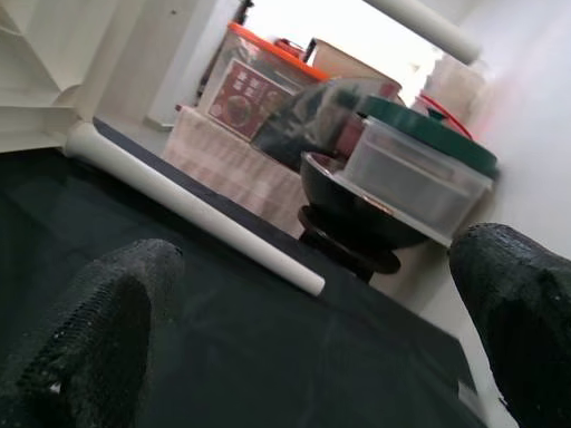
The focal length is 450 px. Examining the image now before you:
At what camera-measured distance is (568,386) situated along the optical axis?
0.217 ft

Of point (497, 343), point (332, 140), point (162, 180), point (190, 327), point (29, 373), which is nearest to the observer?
point (29, 373)

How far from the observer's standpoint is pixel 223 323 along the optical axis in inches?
16.00

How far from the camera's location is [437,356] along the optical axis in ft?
1.929

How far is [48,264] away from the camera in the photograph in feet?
1.170

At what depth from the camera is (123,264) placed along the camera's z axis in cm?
8.1

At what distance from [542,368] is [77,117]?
543mm

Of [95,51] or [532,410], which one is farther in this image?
[95,51]

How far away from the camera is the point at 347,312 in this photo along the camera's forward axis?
570mm

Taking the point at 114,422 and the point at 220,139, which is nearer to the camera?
the point at 114,422

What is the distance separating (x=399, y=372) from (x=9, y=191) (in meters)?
0.434

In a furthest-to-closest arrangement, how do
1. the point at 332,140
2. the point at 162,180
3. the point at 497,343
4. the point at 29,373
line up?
the point at 332,140 → the point at 162,180 → the point at 497,343 → the point at 29,373

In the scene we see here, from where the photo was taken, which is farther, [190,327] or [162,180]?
[162,180]

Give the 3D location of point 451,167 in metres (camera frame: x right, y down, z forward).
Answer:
(0.321, -0.090, 0.868)

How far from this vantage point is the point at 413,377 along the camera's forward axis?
500mm

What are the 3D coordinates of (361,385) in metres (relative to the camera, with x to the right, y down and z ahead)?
(0.072, 0.161, 0.430)

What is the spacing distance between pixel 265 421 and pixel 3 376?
0.291 meters

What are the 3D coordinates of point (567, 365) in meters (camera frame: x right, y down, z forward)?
(0.041, 0.022, 0.066)

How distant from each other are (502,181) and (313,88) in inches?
23.15

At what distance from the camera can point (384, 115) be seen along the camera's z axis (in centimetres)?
92.3

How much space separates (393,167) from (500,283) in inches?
33.24

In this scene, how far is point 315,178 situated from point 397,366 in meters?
0.576

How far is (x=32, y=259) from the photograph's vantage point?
35.4cm
